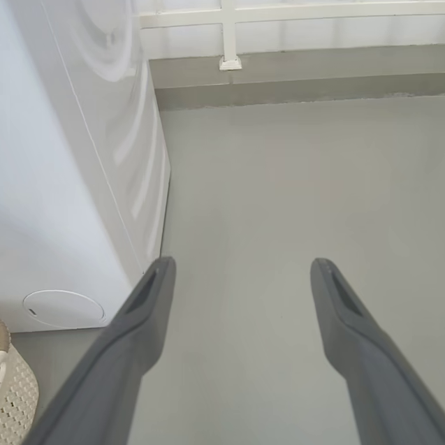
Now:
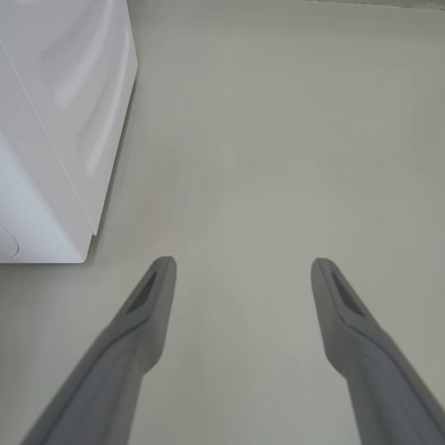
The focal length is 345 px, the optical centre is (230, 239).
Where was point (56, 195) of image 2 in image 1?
[132, 276]
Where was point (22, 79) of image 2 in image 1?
[119, 209]
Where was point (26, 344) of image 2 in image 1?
hidden
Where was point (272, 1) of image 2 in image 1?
[269, 105]
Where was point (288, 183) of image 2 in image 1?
[292, 251]
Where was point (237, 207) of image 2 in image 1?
[255, 272]
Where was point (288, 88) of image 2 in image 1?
[287, 175]
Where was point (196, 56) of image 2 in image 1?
[214, 156]
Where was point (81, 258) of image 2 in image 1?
hidden
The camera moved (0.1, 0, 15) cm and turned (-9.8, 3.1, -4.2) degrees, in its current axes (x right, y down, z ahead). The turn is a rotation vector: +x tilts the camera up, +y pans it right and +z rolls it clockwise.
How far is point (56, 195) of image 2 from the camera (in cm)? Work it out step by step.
Same point in image 1: (132, 276)
Lens distortion: small
With the camera's turn undone = (132, 276) rotated by (9.8, -3.1, 4.2) degrees = (111, 209)
Disparity in x = 111 - 56 = 55 px
Pixels from centre = 111 - 230 = -119 px
Depth = (focal length * move right - pixels from centre * move ahead) / disparity = (345 * 0.1 - (-119) * 15) / 55 = (34.5 - (-1785)) / 55 = 1819.5 / 55 = 33.1 cm
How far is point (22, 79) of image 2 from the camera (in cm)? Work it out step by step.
Same point in image 1: (119, 209)
Lens distortion: small
With the camera's turn undone = (119, 209) rotated by (9.8, -3.1, 4.2) degrees = (99, 138)
Disparity in x = 99 - 22 = 77 px
Pixels from centre = 99 - 230 = -131 px
Depth = (focal length * move right - pixels from centre * move ahead) / disparity = (345 * 0.1 - (-131) * 15) / 77 = (34.5 - (-1965)) / 77 = 1999.5 / 77 = 26.0 cm
